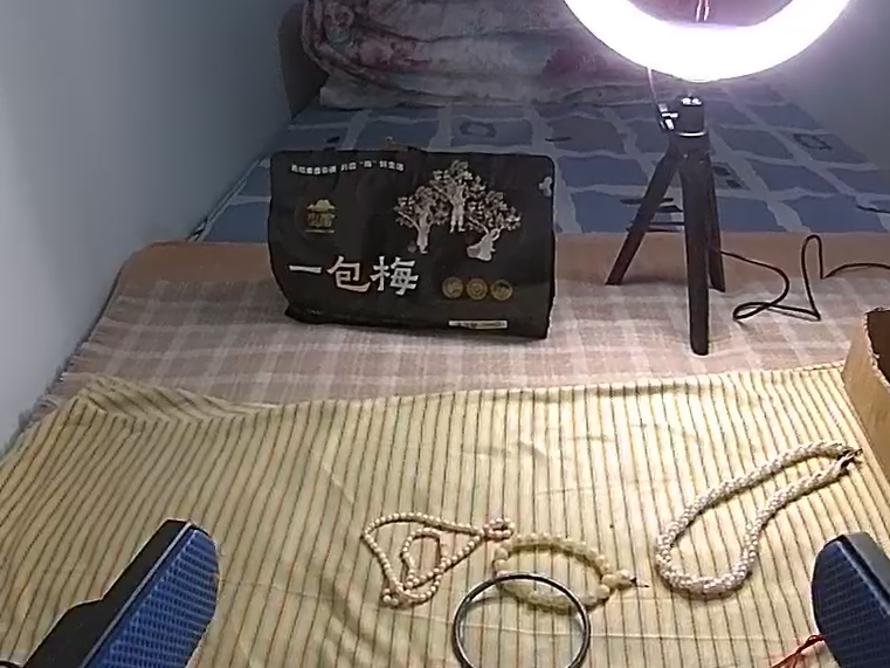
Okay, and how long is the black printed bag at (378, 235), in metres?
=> 0.237 metres
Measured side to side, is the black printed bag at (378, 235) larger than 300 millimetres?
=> no
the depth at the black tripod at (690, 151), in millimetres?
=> 555 millimetres
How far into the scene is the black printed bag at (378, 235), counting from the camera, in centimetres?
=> 57.0 centimetres
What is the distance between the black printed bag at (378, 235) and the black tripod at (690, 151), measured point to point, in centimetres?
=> 26.0 centimetres
